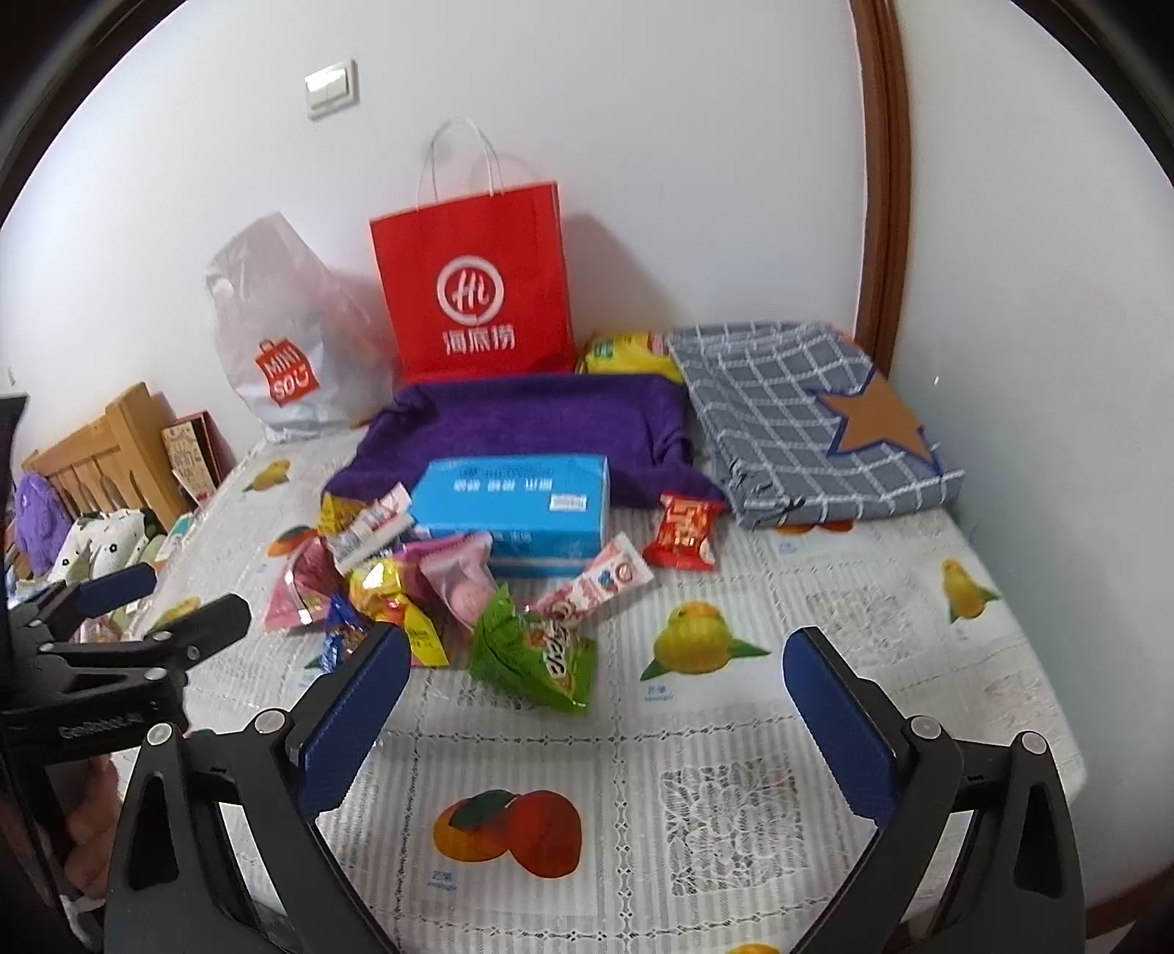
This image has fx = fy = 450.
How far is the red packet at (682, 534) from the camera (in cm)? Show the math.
True span ≈ 5.8 cm
Opposite edges: (677, 568), (688, 497)
Span in the image = sqrt((688 - 677)^2 + (568 - 497)^2) = 72 px
Depth = focal length * true span / span in the image = 450 * 5.8 / 72 = 36.2 cm
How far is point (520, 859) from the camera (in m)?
0.181
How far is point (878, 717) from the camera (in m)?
0.067
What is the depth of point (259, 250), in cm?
36.2
